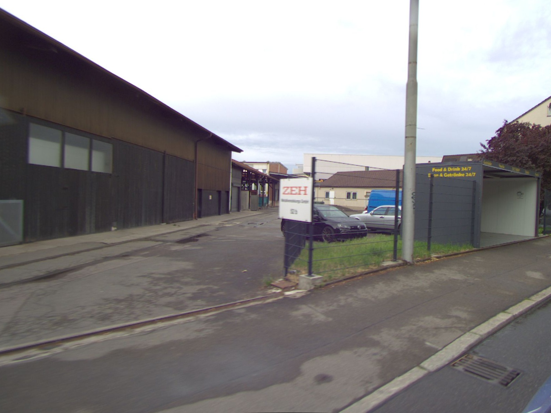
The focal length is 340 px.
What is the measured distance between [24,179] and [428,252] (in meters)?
11.7

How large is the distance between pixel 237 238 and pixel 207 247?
2854mm

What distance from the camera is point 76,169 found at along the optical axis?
1279 centimetres

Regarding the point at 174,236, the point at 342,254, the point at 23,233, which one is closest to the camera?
the point at 342,254

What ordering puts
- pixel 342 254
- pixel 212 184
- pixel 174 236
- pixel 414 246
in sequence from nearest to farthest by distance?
1. pixel 342 254
2. pixel 414 246
3. pixel 174 236
4. pixel 212 184

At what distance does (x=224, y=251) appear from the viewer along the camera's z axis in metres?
10.5

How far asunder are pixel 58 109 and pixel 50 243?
4379 millimetres

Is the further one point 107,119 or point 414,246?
point 107,119

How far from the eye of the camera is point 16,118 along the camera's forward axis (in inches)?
404

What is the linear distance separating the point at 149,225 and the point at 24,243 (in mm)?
7578

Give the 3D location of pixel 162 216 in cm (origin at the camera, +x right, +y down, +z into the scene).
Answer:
(-632, 52, 1954)

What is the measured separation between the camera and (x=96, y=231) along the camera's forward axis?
14.0 m

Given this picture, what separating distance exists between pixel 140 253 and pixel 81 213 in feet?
15.2

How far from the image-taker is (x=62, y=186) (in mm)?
12194

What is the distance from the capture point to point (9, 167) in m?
10.1

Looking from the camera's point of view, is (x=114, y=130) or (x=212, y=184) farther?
(x=212, y=184)

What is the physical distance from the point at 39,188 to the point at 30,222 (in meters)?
1.08

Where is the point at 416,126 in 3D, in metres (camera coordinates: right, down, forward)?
(2.93, -1.59, 6.96)

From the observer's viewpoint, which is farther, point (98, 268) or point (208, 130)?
point (208, 130)

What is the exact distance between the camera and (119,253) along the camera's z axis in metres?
10.2

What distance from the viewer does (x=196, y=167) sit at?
2389 centimetres

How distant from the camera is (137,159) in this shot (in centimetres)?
1676

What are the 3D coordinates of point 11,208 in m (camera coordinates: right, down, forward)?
(-7.66, 0.06, 10.29)
